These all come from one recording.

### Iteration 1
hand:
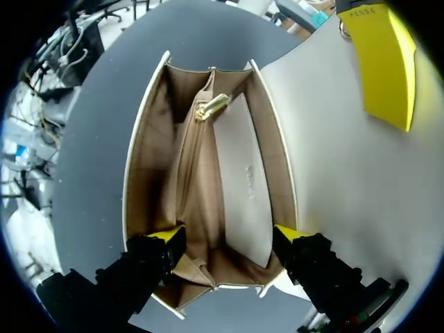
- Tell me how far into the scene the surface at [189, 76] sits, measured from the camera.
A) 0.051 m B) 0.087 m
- B

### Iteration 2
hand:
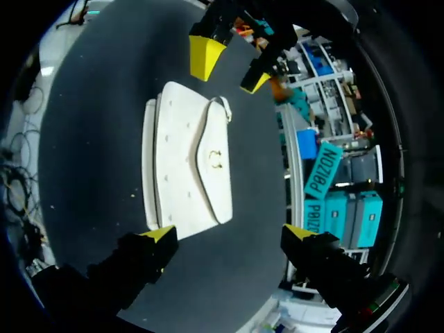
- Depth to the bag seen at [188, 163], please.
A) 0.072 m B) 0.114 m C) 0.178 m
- C
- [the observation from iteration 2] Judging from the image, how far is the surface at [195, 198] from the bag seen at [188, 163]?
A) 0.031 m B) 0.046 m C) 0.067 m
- B
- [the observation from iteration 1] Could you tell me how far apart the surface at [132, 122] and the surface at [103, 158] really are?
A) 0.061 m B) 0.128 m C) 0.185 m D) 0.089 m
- A
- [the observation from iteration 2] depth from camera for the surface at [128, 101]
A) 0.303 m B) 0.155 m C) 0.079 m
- B
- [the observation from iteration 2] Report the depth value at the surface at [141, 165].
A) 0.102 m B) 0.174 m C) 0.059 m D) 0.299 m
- B
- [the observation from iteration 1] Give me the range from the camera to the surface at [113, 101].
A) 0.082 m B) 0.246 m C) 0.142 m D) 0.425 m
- C
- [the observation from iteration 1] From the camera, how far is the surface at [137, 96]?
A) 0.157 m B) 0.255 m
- A
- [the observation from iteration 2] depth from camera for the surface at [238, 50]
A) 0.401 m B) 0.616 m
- A
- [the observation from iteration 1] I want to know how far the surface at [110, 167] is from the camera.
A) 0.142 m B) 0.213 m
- A
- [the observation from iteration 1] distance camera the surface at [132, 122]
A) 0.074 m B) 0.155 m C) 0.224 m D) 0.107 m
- B
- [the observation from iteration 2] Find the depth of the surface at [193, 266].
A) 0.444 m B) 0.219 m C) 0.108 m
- B
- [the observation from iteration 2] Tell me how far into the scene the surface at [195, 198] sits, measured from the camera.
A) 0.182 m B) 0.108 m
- A
